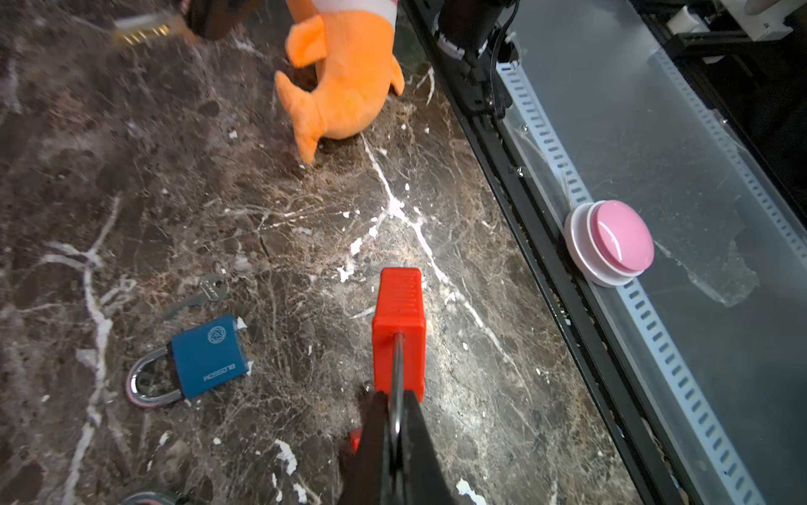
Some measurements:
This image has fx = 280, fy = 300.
Q: What is the distance between the camera and the small key seen at (214,288)?
[A] 20.0 centimetres [B] 10.2 centimetres
A: A
Q: Tell me if the blue padlock would slide into a 1.7 centimetres opening without touching the sides.
[A] No [B] Yes
A: A
